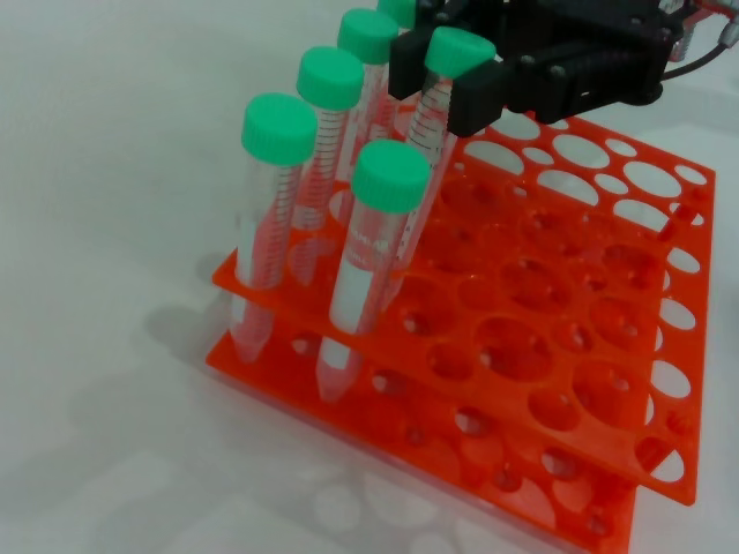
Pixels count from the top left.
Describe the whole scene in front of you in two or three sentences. A red rack with many round holes sits on a pale, whitish surface. Several clear tubes with green caps stand along its left side, while most of the other holes are empty. Black gripper fingers reach in from the top and are at the cap of one of the tubes.
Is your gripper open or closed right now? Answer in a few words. Closed around a capped tube.
In three-dimensional space, how far apart are the surface at (689,142) and the test tube at pixel (433,115)? Use m. 0.312 m
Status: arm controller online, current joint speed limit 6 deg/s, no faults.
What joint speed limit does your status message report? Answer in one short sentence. The joint speed limit is 6 deg/s.
What is the distance between the camera and the test tube at pixel (433,115)? Use m. 0.232 m
the surface at (29,99) or the surface at (559,495) nearer to camera The surface at (559,495)
Depth to the surface at (689,142), please. Use m. 0.472 m
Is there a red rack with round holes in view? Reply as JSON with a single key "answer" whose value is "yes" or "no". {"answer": "yes"}
